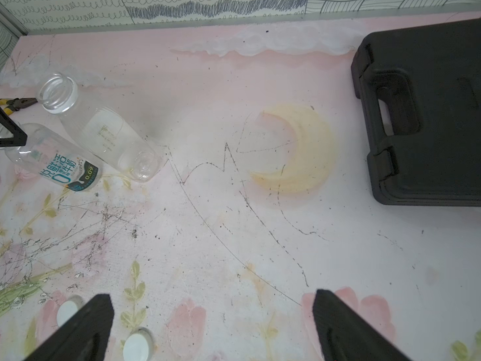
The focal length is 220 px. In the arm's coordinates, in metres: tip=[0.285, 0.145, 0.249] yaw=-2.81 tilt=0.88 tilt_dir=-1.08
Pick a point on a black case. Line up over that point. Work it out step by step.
Black case: pixel (451, 111)
Spot straight below the gripper: (243, 287)
Gap right in the image ~ 0.262 m
Gap up in the image ~ 0.184 m
Image right, in the arm's axes = (cos(yaw), sin(yaw)) = (cos(-2.81), sin(-2.81)) = (-0.946, -0.326)
Image up, in the arm's axes = (-sin(yaw), cos(yaw)) = (0.326, -0.946)
Move = gap right * image right + gap up * image up = 0.262 * (-0.946, -0.326) + 0.184 * (0.326, -0.946) = (-0.188, -0.259) m
Goal = tip + move = (0.285, 0.145) + (-0.188, -0.259) = (0.097, -0.114) m
Distance to move = sqrt((-0.188)**2 + (-0.259)**2) = 0.320 m
Lined up before the move (within 0.02 m)? 0.320 >= 0.02, so no
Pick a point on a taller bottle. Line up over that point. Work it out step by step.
Taller bottle: pixel (102, 132)
Spot straight below the gripper: (243, 287)
Gap right in the image ~ -0.156 m
Gap up in the image ~ 0.164 m
Image right, in the arm's axes = (cos(yaw), sin(yaw)) = (cos(-2.81), sin(-2.81)) = (-0.946, -0.326)
Image up, in the arm's axes = (-sin(yaw), cos(yaw)) = (0.326, -0.946)
Move = gap right * image right + gap up * image up = -0.156 * (-0.946, -0.326) + 0.164 * (0.326, -0.946) = (0.201, -0.104) m
Goal = tip + move = (0.285, 0.145) + (0.201, -0.104) = (0.486, 0.041) m
Distance to move = sqrt(0.201**2 + (-0.104)**2) = 0.226 m
Lined up before the move (within 0.02 m)? 0.226 >= 0.02, so no
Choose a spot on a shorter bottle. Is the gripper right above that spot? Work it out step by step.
Shorter bottle: pixel (58, 162)
Spot straight below the gripper: (243, 287)
Gap right in the image ~ -0.265 m
Gap up in the image ~ 0.159 m
Image right, in the arm's axes = (cos(yaw), sin(yaw)) = (cos(-2.81), sin(-2.81)) = (-0.946, -0.326)
Image up, in the arm's axes = (-sin(yaw), cos(yaw)) = (0.326, -0.946)
Move = gap right * image right + gap up * image up = -0.265 * (-0.946, -0.326) + 0.159 * (0.326, -0.946) = (0.303, -0.064) m
Goal = tip + move = (0.285, 0.145) + (0.303, -0.064) = (0.588, 0.081) m
Distance to move = sqrt(0.303**2 + (-0.064)**2) = 0.310 m
Lined up (within 0.02 m)? 0.310 >= 0.02, so no
